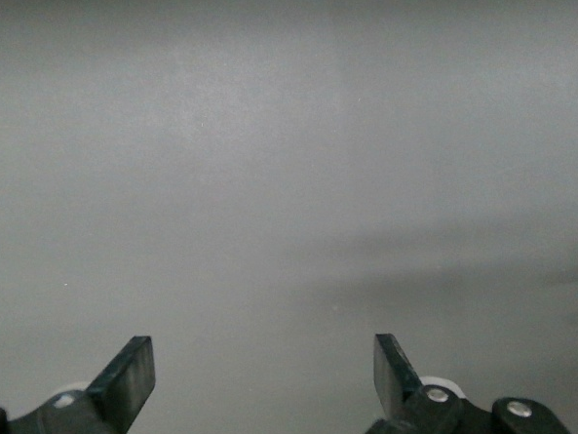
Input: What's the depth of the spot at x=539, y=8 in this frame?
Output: About 47.8 centimetres
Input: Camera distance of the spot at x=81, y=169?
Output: About 53.3 centimetres
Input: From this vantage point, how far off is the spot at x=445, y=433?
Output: About 9.2 centimetres
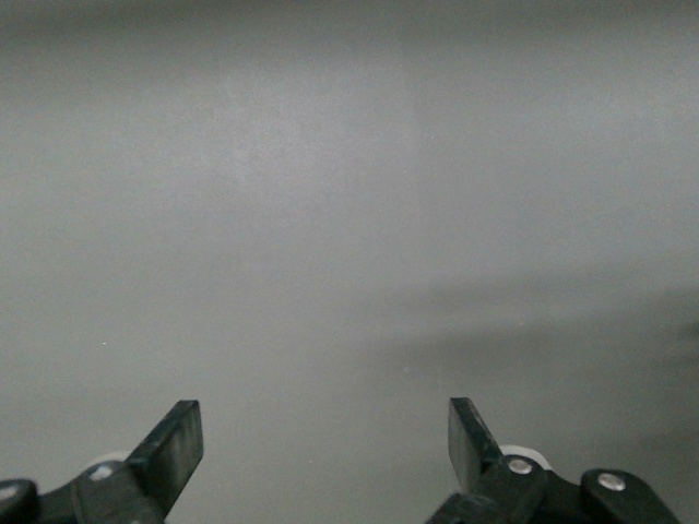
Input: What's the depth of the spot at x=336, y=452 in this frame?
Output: About 57.4 centimetres
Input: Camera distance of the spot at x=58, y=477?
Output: About 59.7 centimetres
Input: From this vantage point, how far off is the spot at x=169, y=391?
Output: About 57.0 centimetres
